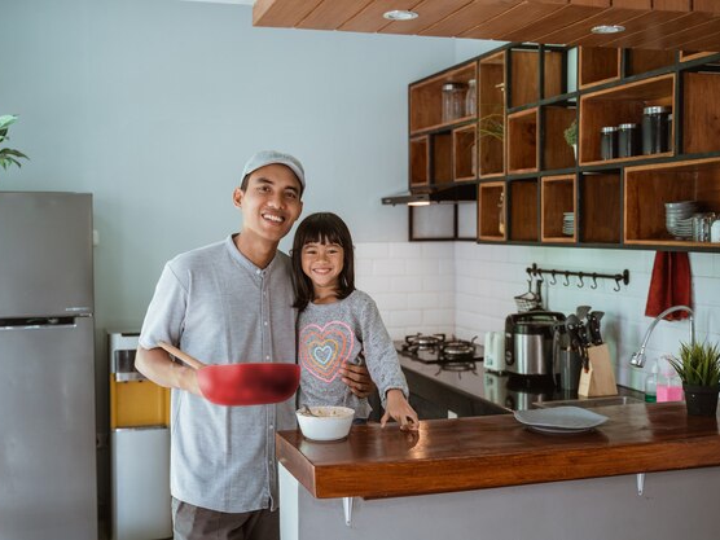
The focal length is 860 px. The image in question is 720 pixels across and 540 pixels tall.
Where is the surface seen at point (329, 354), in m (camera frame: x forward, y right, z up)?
(2.75, -0.10, -0.27)

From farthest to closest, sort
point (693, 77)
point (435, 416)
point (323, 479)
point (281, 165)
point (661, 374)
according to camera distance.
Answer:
1. point (435, 416)
2. point (661, 374)
3. point (693, 77)
4. point (281, 165)
5. point (323, 479)

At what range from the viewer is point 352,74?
557cm

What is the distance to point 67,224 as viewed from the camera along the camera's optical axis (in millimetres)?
4427

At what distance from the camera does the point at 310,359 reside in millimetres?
2746

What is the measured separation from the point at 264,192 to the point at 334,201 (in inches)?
118

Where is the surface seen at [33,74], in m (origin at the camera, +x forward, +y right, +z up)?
(4.91, -1.87, 1.12)

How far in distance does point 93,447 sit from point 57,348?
56 centimetres

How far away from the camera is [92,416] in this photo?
452 centimetres

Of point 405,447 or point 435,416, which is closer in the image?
point 405,447

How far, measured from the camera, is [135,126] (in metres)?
5.11

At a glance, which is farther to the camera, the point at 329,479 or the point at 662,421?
the point at 662,421

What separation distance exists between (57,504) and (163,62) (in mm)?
2582

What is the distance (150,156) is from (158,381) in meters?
2.95

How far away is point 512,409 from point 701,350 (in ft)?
3.56

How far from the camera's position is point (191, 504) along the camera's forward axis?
2520 mm

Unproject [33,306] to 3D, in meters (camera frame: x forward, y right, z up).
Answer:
(4.40, -1.67, -0.19)

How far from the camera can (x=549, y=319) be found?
4.33m

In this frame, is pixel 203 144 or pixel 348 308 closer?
pixel 348 308

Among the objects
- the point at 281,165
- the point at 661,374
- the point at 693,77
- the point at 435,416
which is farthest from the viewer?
the point at 435,416

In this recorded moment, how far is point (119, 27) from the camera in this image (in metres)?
5.05

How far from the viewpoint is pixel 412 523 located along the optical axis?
2319 mm

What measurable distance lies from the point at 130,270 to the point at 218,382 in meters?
3.41
